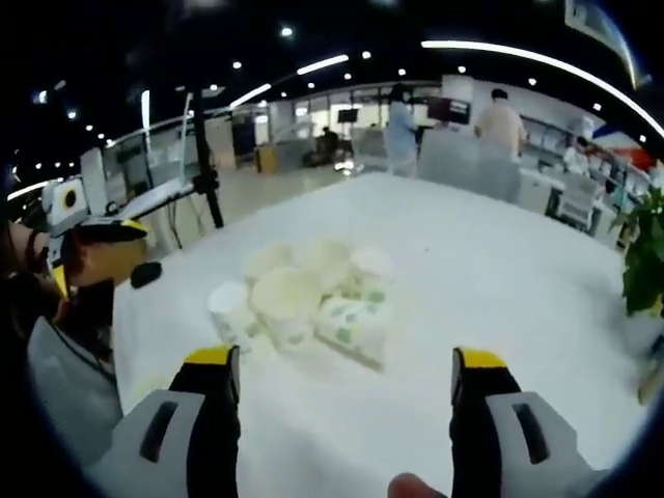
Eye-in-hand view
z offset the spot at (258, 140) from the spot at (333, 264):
4.862 m
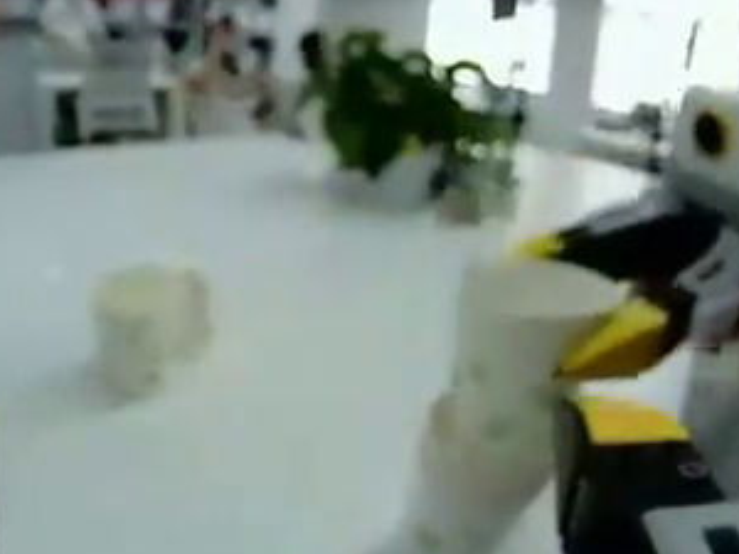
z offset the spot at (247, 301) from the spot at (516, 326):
0.342 m
